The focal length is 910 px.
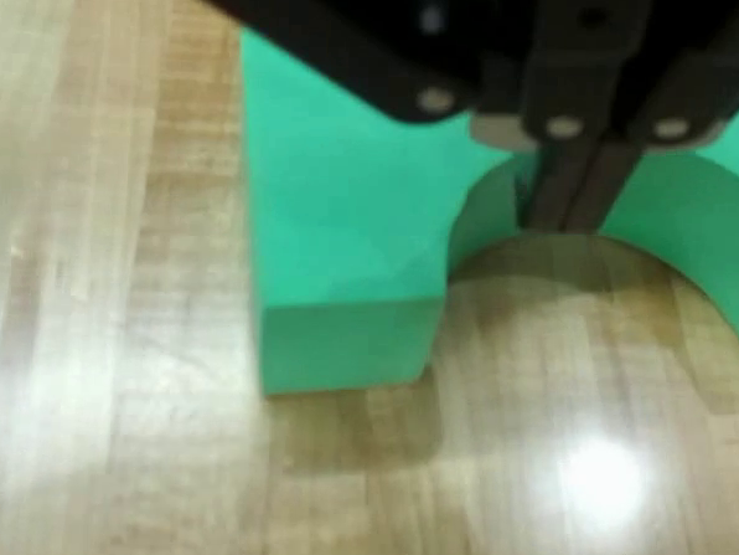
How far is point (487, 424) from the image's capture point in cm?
18.7

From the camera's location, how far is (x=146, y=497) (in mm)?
173

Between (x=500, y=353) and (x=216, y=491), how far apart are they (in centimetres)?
6.6

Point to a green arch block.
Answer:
(342, 205)

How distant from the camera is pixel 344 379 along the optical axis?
184 mm

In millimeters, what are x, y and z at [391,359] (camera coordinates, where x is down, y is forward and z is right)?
(16, 179, 4)

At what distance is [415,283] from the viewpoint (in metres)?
0.161

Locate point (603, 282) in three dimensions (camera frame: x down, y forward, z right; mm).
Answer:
(1, 207, 53)

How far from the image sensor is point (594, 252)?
0.211 metres

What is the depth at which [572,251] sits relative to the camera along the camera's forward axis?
21.1cm

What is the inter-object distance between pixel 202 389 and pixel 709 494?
0.342ft

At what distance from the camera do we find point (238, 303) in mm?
197

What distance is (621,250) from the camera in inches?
8.36
